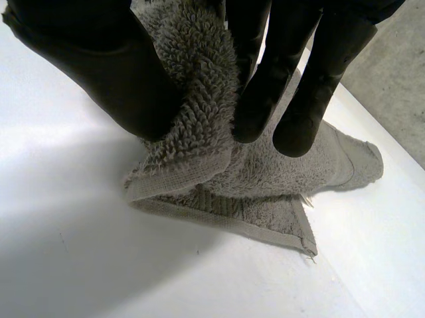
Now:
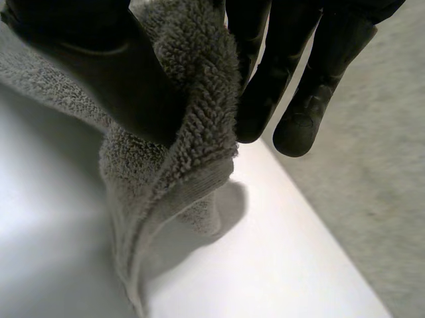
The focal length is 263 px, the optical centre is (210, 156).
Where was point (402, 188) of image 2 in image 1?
out of view
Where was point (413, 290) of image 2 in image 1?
out of view
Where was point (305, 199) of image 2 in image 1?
[423, 169]
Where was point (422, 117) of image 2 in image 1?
out of view
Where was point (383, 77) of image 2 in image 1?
out of view
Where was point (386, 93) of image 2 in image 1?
out of view
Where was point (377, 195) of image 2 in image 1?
out of view
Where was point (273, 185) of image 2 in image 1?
[387, 150]
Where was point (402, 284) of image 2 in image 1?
out of view
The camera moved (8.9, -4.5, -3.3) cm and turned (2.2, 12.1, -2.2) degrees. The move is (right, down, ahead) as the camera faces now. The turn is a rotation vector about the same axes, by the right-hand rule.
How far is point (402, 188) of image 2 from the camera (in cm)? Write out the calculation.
In image 1: out of view, so can't triangulate
Estimated depth ≈ 57.4 cm
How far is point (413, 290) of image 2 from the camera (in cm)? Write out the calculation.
In image 1: out of view, so can't triangulate
Estimated depth ≈ 57.8 cm
